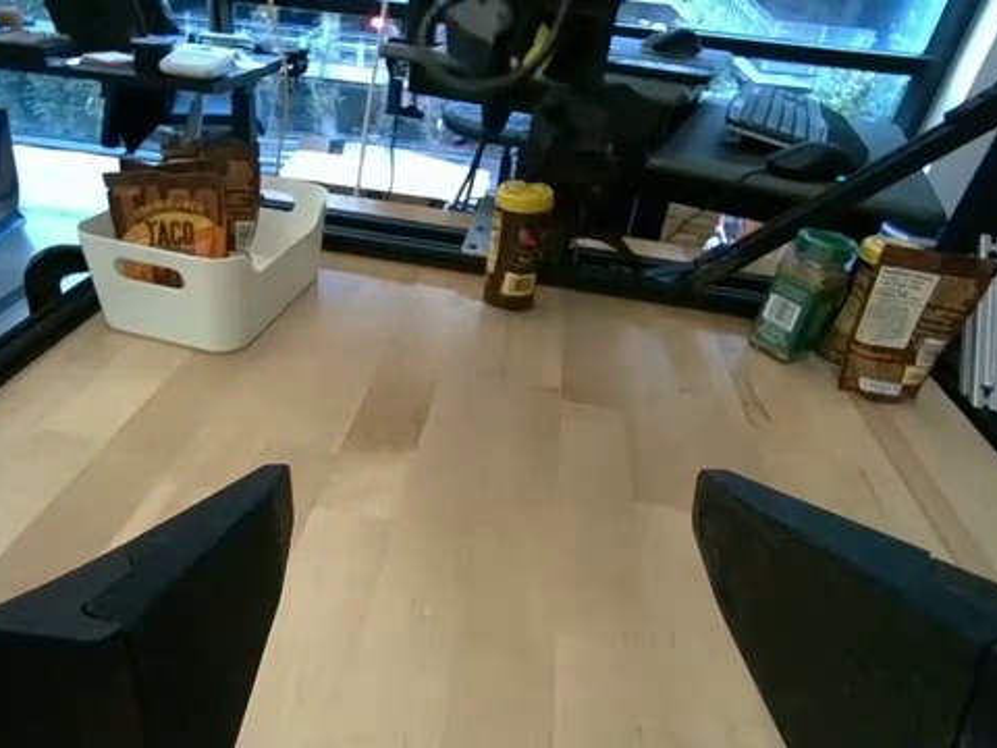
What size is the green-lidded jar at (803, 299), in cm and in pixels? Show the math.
Physical size ≈ 11.2 cm
Opposite edges: (780, 357), (832, 230)
Apparent size = √((832 - 780)² + (357 - 230)²) = 137 px
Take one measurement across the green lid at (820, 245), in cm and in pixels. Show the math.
Physical size ≈ 4.6 cm
Opposite edges: (796, 243), (856, 249)
Apparent size = √((856 - 796)² + (249 - 243)²) = 60 px
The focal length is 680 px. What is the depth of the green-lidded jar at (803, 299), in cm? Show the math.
Depth = focal length · physical size / apparent size = 680 · 11.2 / 137 = 55.6 cm
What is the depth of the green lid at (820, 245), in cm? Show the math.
Depth = focal length · physical size / apparent size = 680 · 4.6 / 60 = 52.1 cm
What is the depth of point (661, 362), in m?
0.565
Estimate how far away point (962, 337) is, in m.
0.571
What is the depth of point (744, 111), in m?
1.017
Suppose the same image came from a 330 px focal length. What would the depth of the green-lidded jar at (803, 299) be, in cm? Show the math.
Depth = focal length · physical size / apparent size = 330 · 11.2 / 137 = 27.0 cm
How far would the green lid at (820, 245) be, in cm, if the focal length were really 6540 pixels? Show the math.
Depth = focal length · physical size / apparent size = 6540 · 4.6 / 60 = 501.4 cm
